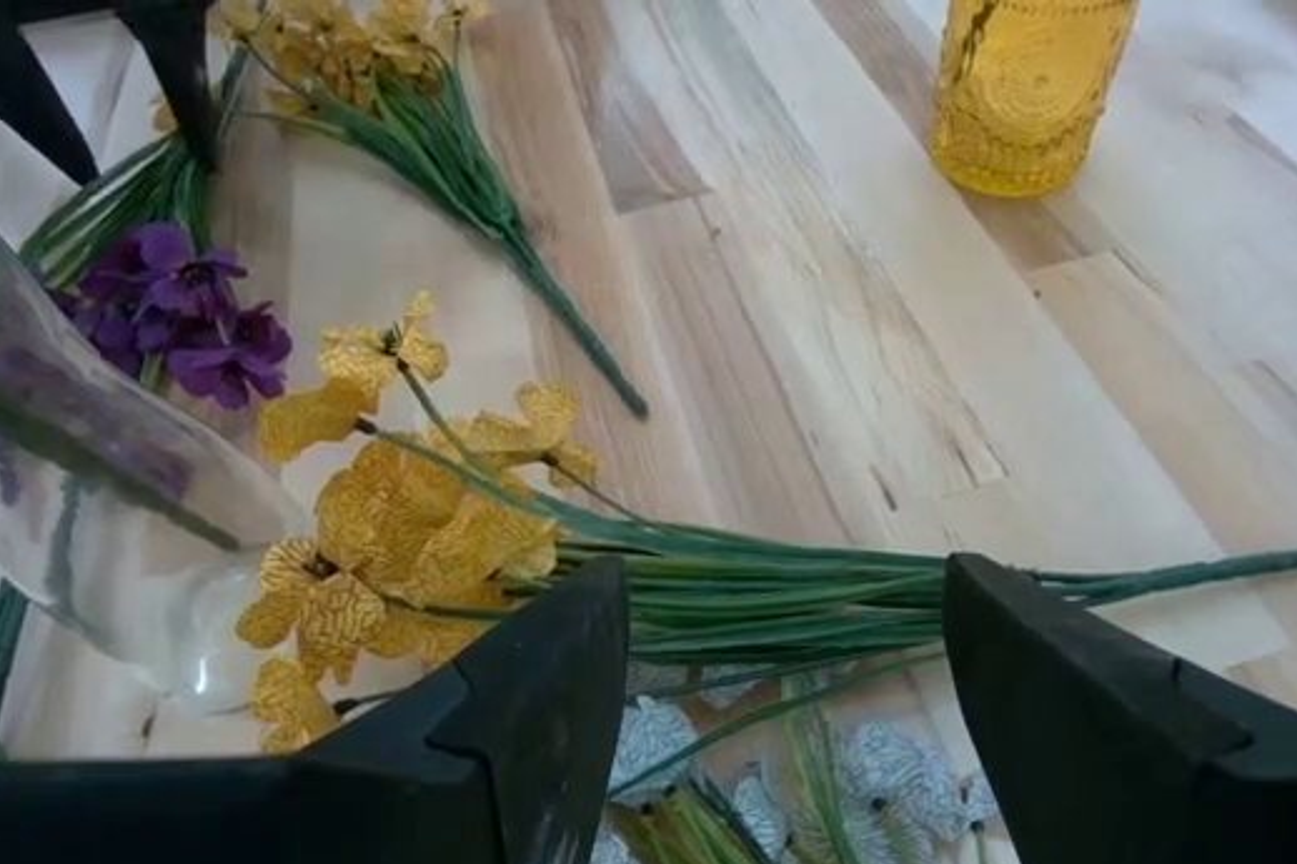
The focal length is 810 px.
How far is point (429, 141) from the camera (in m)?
0.36
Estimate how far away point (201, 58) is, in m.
0.31
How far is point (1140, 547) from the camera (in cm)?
23.4
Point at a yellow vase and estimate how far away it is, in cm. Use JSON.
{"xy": [1040, 91], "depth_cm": 29.4}
